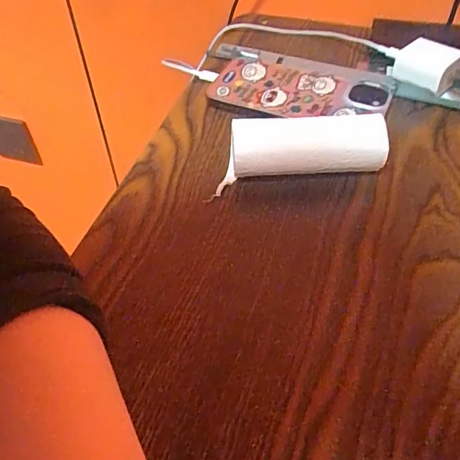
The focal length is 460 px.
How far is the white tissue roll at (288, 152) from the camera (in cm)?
31.6
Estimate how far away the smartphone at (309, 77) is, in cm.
37.1
